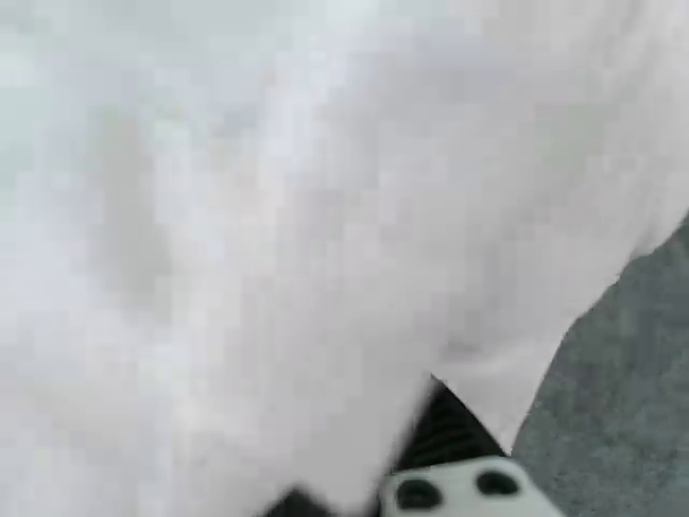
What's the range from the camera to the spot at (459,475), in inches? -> Approximately 3 inches
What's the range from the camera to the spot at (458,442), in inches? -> Approximately 3 inches
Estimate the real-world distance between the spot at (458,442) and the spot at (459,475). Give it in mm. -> Approximately 13 millimetres
